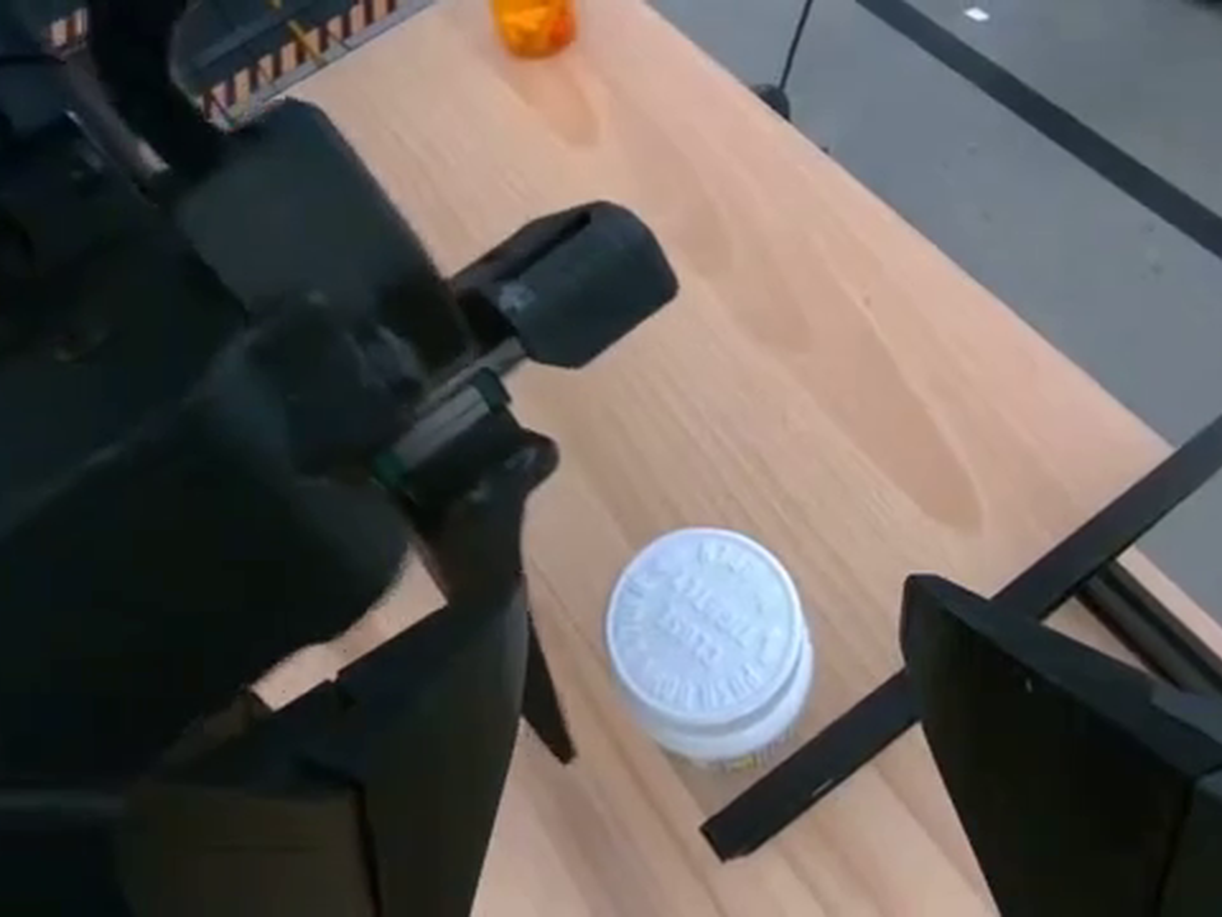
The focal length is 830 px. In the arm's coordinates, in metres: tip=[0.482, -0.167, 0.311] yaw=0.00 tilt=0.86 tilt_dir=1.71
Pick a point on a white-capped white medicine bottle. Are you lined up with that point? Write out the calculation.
White-capped white medicine bottle: pixel (706, 645)
Going straight down, the gripper lands at: (753, 714)
Error right in the picture ≈ -0.010 m
Error up in the picture ≈ 0.014 m
Picture right, in the arm's axes = (cos(yaw), sin(yaw)) = (cos(0.00), sin(0.00)) = (1.000, 0.000)
Picture up, in the arm's axes = (-sin(yaw), cos(yaw)) = (0.000, 1.000)
Move = error right · picture right + error up · picture up = -0.010 · (1.000, 0.000) + 0.014 · (0.000, 1.000) = (-0.010, 0.014) m
New position = tip + move = (0.482, -0.167) + (-0.010, 0.014) = (0.472, -0.153) m
Distance to move = √((-0.010)² + 0.014²) = 0.017 m
Lined up (within 0.02 m)? 0.017 < 0.02, so yes
